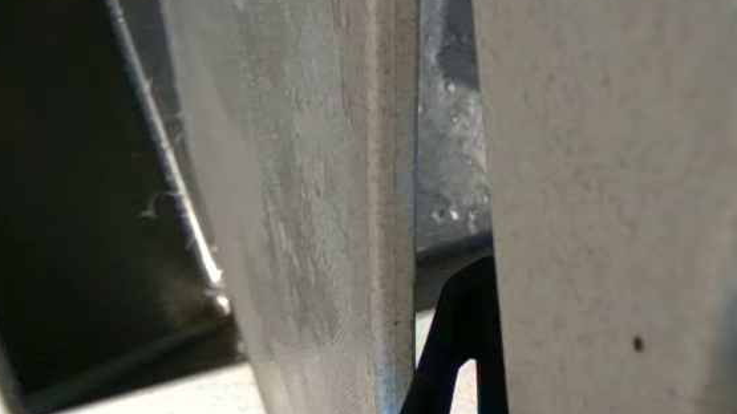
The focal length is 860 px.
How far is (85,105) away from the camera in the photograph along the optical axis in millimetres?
726

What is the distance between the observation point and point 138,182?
0.744 metres

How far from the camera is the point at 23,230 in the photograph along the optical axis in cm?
65.0

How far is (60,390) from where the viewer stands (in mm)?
617

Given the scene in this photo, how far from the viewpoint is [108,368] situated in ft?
2.147

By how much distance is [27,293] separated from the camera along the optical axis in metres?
0.635

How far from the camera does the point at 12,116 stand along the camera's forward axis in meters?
0.673
